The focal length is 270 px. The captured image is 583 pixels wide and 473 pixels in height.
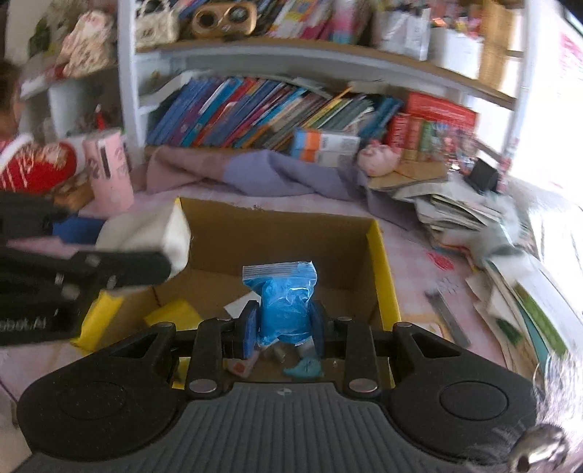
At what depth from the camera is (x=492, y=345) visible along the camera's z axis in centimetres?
28.2

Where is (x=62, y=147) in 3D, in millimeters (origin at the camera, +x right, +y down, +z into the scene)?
(-516, -222, 455)

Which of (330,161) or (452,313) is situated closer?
(452,313)

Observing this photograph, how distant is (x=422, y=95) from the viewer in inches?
21.48

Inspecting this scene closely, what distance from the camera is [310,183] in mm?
574

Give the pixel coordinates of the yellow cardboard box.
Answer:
[381, 255]

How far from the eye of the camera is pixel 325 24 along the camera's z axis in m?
0.46

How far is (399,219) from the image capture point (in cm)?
51.3

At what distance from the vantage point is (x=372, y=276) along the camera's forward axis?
26.5 cm

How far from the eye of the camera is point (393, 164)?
560 millimetres

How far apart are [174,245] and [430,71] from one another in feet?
1.97

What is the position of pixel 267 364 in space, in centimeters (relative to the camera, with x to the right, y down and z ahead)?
(-1.5, 13.0, 27.1)

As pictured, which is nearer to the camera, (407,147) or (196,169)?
(196,169)

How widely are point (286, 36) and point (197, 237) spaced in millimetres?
495

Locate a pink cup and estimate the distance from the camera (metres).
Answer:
(109,169), 0.421 metres

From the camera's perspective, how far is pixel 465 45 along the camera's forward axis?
13.97 inches

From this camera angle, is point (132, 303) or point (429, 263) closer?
point (132, 303)

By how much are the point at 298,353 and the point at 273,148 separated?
1.715 feet

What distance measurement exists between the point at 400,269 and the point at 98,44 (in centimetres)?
85.5
